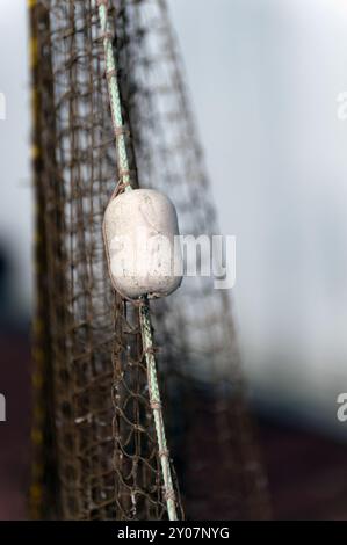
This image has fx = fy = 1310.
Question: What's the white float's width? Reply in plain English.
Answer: Best guess: 0.06 m.

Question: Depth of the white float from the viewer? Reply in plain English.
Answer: Depth: 1.11 m.

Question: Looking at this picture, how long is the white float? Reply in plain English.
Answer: Probably 0.09 m.

